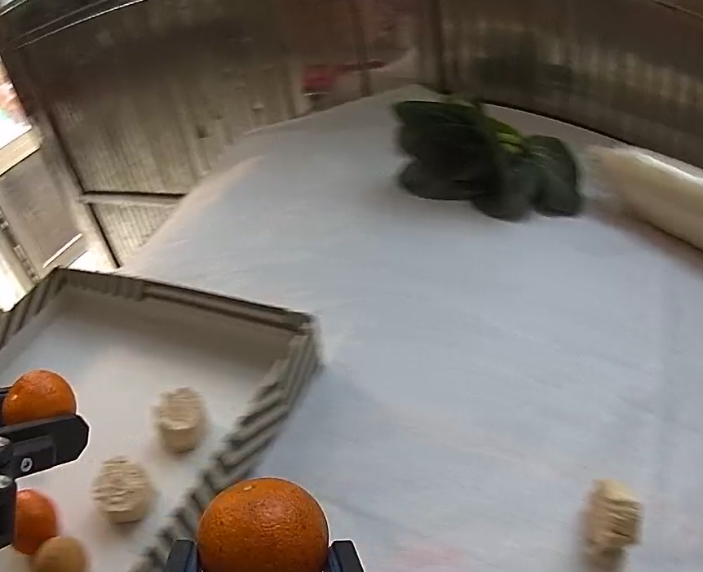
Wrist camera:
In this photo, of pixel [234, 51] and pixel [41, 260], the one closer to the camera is pixel [234, 51].
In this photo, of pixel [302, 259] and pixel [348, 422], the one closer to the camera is pixel [348, 422].
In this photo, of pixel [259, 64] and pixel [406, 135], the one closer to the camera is pixel [406, 135].
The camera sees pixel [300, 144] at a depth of 54.7 cm.
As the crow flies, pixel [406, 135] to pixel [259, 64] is 33.4 cm.
